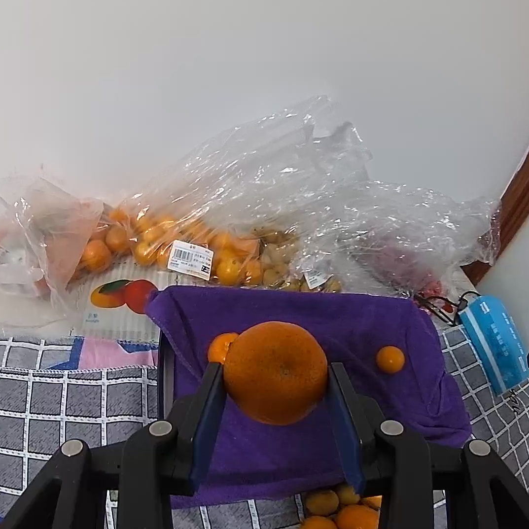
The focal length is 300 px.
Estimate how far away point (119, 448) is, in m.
0.069
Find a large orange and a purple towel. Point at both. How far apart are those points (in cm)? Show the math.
Large orange: pixel (275, 364), depth ≈ 10.4 cm
Purple towel: pixel (256, 461), depth ≈ 23.8 cm
Offset in the image plane ≈ 12.5 cm
Depth offset = 23.8 - 10.4 = 13.4 cm
Total distance = √(offset in the image plane² + depth offset²) = √(12.5² + 13.4²) = 18.3 cm
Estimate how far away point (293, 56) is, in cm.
28.1
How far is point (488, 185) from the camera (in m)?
0.488
